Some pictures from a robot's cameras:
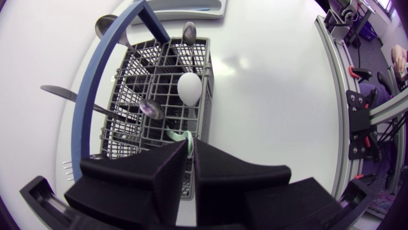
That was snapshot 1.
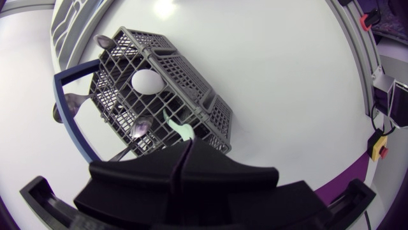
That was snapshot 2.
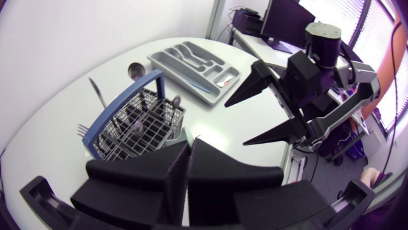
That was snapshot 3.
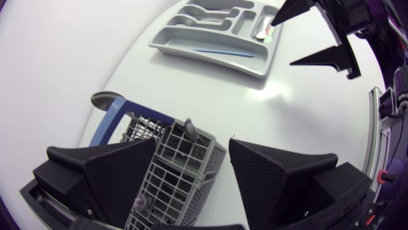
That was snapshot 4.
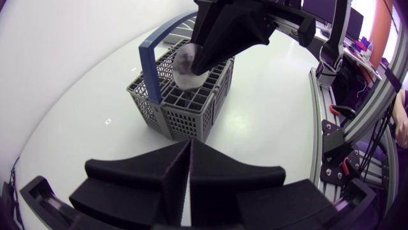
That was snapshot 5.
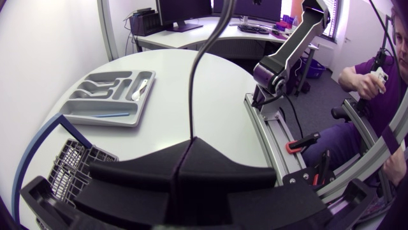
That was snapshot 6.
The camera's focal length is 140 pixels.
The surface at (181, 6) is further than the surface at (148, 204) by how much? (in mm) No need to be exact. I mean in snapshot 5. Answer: 924 mm
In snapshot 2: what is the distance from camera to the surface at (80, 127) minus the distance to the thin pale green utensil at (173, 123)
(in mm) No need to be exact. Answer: 304 mm
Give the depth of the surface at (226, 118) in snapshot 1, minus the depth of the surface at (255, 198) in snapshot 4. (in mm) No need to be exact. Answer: 219 mm
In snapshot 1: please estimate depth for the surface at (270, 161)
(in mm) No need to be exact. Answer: 235 mm
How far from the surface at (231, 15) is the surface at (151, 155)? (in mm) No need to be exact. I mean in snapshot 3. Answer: 1699 mm
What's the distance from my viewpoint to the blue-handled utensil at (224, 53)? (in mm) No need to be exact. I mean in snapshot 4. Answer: 359 mm
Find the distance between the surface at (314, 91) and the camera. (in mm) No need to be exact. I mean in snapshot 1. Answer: 256 mm
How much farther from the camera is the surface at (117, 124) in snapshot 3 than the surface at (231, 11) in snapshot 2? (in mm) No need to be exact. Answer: 68 mm
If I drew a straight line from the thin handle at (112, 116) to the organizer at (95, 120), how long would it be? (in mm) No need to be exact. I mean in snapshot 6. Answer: 72 mm
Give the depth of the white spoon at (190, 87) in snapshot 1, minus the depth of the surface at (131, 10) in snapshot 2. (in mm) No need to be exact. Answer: -104 mm
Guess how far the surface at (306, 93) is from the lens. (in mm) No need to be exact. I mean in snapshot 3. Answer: 152 mm
